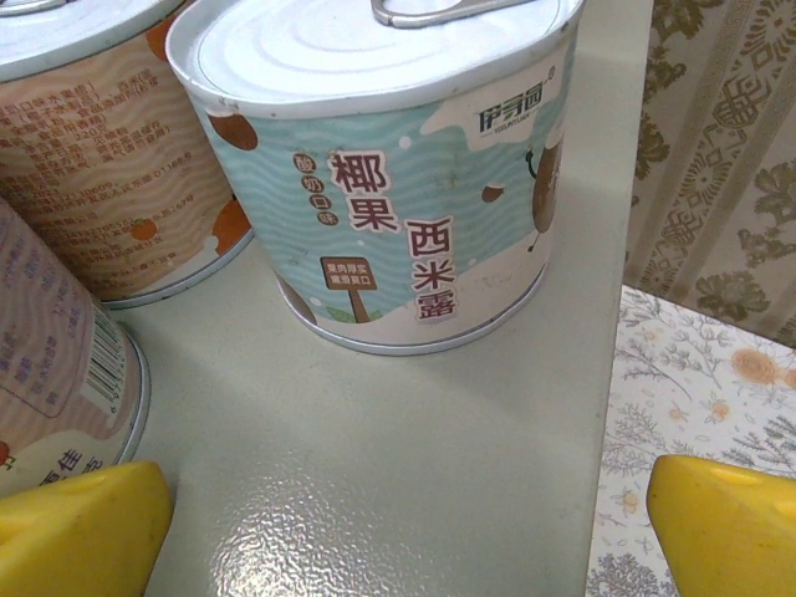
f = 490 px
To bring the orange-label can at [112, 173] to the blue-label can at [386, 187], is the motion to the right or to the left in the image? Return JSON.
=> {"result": "right"}
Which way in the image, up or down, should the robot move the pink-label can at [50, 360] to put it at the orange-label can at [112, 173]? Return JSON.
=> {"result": "up"}
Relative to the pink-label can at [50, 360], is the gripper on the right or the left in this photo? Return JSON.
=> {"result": "right"}
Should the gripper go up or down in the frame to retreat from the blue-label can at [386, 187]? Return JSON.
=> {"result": "down"}
